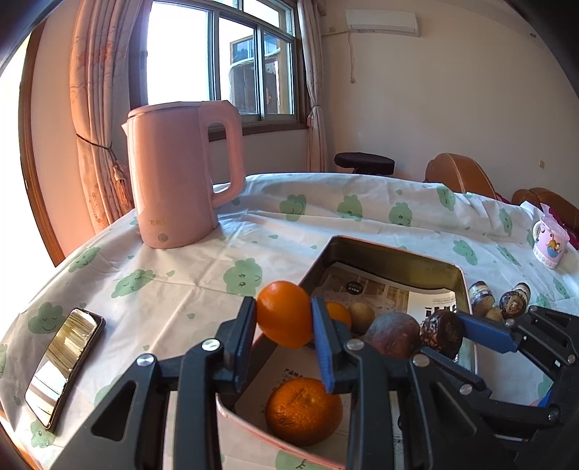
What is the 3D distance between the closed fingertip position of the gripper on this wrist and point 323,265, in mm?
105

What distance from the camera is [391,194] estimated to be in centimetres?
35.4

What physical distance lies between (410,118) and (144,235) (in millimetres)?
2512

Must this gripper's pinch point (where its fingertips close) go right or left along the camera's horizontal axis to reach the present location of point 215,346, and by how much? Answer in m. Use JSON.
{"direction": "left", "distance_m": 0.026}

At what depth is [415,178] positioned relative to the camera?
80.20 inches

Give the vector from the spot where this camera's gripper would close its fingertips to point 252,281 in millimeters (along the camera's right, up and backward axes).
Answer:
(-34, -3, -108)

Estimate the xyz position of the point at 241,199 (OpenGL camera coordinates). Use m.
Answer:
(-0.075, 0.087, -0.389)

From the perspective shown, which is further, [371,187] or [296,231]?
[371,187]

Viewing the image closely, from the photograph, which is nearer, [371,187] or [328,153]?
[371,187]

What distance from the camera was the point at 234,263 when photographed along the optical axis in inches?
10.48

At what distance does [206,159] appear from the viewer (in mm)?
296

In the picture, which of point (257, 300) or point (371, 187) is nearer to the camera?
point (257, 300)

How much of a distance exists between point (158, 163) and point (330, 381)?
0.309m

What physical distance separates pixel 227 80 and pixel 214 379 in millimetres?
1705

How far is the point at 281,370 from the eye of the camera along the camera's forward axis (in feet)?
0.491

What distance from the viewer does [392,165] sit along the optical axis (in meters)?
1.767

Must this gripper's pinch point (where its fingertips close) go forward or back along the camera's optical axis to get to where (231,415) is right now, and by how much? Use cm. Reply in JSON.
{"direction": "back", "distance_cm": 4.7}

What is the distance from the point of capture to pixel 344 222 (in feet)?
1.091

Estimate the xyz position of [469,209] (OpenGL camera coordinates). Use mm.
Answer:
(360, 73, -311)

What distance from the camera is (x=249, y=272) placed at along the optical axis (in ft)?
0.824

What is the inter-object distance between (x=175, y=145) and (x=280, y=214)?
0.642 feet

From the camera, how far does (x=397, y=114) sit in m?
1.794

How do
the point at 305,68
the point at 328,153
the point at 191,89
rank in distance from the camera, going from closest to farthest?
the point at 191,89, the point at 305,68, the point at 328,153

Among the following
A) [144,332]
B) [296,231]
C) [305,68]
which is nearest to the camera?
[144,332]

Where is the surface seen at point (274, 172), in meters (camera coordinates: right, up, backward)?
(-0.074, 0.630, -1.782)

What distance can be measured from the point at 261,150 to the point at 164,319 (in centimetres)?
159.6

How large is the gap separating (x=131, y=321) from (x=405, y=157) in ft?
8.410
